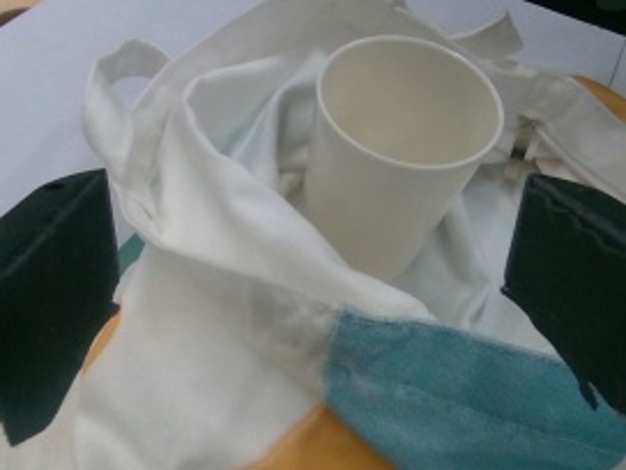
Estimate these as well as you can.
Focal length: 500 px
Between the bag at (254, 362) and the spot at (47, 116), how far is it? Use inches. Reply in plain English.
8.8in or so.
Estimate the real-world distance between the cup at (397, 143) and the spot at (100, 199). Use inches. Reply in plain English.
It's about 7.1in.
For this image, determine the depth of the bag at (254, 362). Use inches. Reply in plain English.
It's 7.1in away.
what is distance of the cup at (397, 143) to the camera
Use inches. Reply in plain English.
Maybe 9.7in.
